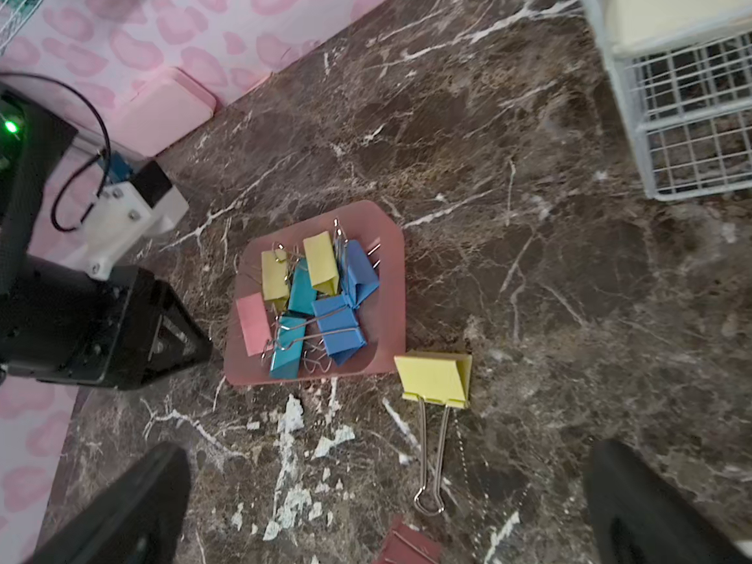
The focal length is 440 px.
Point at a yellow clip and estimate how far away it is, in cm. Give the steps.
Position in the image: (435, 375)
Opposite edges: (399, 375), (469, 382)
Apparent span = sqrt((469 - 399)**2 + (382 - 375)**2) = 70 px
True span ~ 5.2 cm
Distance from the camera = focal length * true span / apparent span = 440 * 5.2 / 70 = 32.7 cm
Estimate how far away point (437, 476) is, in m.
0.290
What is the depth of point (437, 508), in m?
0.287
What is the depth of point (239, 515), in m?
0.387
